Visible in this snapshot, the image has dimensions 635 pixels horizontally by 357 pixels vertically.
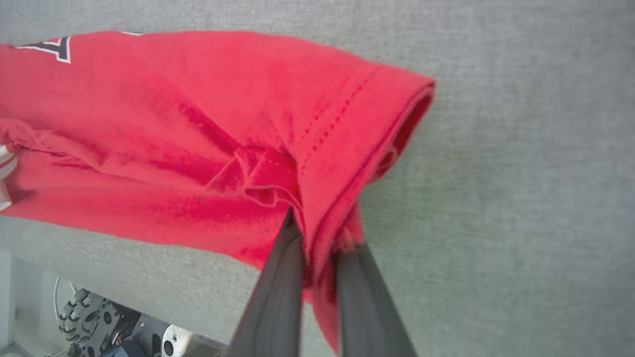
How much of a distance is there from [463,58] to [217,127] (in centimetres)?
12.7

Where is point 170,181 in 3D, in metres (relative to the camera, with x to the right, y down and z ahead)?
(-0.087, 0.003, 0.146)

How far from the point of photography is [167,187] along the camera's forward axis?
0.153 metres

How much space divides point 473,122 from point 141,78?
0.185 metres

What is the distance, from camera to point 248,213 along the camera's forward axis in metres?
0.138

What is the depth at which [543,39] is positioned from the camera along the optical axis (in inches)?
3.80

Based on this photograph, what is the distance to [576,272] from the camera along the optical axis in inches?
3.79

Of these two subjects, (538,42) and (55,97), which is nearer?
(538,42)

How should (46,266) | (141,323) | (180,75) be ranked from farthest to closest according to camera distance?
1. (141,323)
2. (46,266)
3. (180,75)

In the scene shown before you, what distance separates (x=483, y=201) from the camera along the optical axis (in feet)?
0.346

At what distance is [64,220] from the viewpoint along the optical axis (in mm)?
183

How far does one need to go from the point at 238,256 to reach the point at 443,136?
126 mm

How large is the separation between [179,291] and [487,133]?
0.663ft

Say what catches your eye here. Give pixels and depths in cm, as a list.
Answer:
- garment (199,124): 14.0 cm

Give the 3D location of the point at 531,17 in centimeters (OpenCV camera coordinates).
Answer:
(9.1, -6.7, 9.7)

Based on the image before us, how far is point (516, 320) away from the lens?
0.104 m

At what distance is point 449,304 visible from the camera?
112mm
